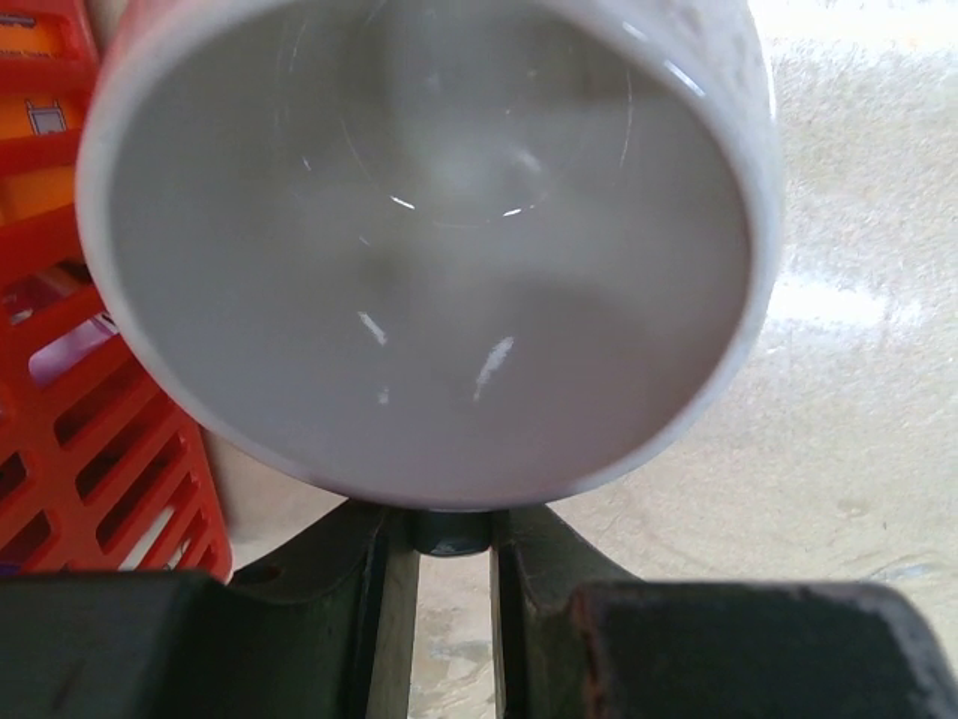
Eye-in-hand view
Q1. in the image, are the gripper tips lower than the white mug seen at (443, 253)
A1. Yes.

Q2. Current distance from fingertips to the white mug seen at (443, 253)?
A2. 5.2 centimeters.

